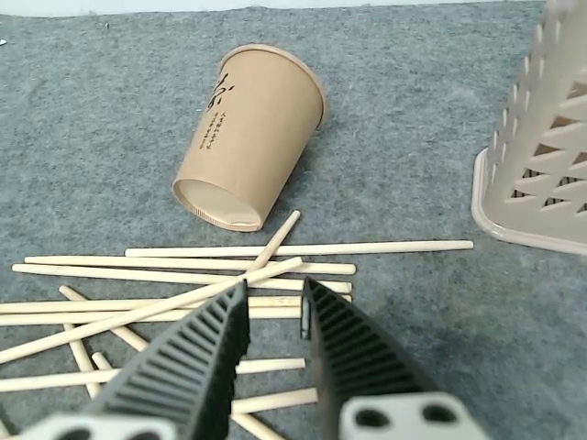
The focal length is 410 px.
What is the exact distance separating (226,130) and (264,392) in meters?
0.125

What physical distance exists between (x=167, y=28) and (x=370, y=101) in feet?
0.672

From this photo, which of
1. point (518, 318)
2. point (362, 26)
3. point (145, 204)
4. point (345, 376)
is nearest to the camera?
point (345, 376)

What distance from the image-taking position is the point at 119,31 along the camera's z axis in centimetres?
37.3

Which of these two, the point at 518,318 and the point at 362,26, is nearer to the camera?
the point at 518,318

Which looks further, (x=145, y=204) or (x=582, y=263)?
(x=145, y=204)

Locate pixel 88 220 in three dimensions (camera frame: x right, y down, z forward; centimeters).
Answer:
(-12.5, -0.2, 25.4)

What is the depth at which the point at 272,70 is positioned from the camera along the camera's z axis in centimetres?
21.4

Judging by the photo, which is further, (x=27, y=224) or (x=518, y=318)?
(x=27, y=224)

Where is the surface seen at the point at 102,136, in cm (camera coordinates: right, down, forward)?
(-13.5, -6.2, 29.6)

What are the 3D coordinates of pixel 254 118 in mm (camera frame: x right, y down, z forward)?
(-19, -52, 208)

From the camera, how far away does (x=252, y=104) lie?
8.25 inches

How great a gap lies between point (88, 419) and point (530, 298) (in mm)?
193

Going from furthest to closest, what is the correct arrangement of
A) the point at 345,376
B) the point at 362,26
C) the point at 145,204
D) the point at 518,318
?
1. the point at 362,26
2. the point at 145,204
3. the point at 518,318
4. the point at 345,376

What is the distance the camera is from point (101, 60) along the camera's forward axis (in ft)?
1.154

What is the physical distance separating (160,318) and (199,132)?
0.097 meters

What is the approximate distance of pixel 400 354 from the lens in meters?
0.094

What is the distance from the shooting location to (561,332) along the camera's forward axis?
7.35 inches

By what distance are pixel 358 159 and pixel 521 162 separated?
10.1 centimetres

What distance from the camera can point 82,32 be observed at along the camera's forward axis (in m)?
0.378

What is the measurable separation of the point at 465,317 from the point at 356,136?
130mm

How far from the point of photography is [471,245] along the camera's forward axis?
0.698 ft

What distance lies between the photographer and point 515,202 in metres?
0.192
